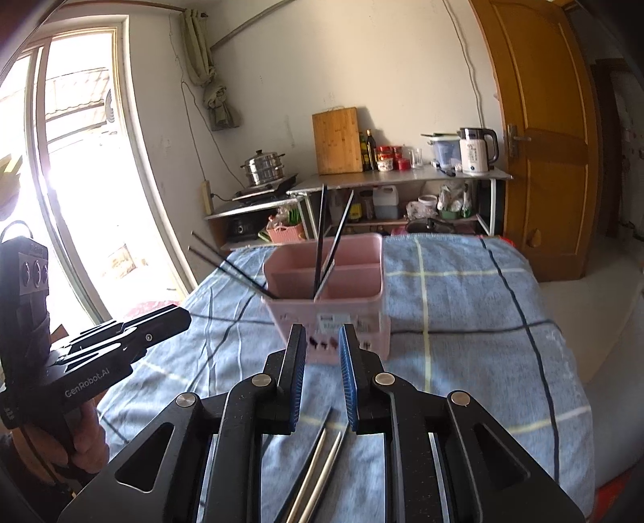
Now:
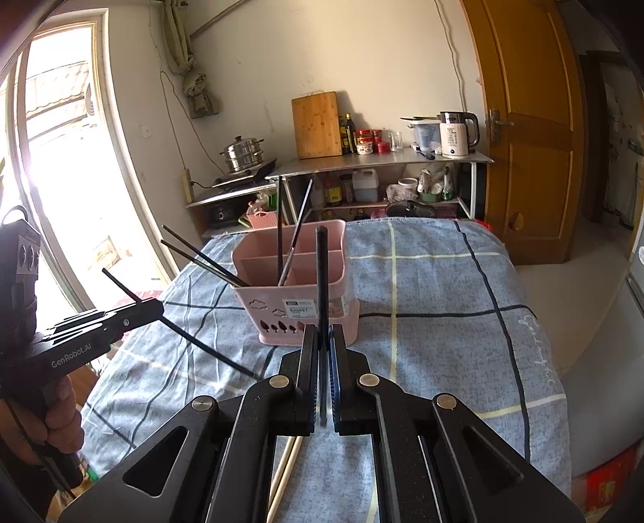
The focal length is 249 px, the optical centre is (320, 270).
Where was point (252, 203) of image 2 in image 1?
[272, 218]
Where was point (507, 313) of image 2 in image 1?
[535, 328]
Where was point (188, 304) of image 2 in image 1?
[209, 316]
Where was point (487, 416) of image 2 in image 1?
[519, 430]
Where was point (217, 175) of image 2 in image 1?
[237, 188]
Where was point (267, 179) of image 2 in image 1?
[288, 194]
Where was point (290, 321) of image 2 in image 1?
[322, 337]
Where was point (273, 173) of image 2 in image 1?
[295, 188]
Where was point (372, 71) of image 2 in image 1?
[392, 86]
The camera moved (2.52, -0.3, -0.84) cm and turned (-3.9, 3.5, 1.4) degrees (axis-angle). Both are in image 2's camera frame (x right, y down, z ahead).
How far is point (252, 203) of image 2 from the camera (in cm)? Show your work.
In image 1: (272, 218)
Lens distortion: small
Corrected for the turn = (272, 218) rotated by (3.9, -3.5, -1.4) degrees = (254, 201)
Disparity in x = 254 − 252 = 2 px, too small to triangulate
Estimated depth ≈ 148.2 cm
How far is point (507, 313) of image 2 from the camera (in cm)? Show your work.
In image 1: (535, 328)
Lens distortion: too large to triangulate
Estimated depth ≈ 28.4 cm
